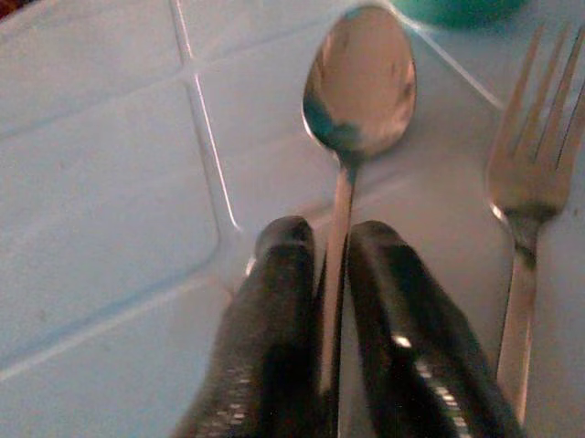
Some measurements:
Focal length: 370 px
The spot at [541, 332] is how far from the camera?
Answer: 3.4 inches
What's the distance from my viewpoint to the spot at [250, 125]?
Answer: 5.4 inches
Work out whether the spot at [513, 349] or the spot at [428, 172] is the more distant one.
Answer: The spot at [428, 172]
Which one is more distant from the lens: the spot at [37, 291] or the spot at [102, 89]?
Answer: The spot at [102, 89]
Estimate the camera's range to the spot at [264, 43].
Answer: 6.9 inches
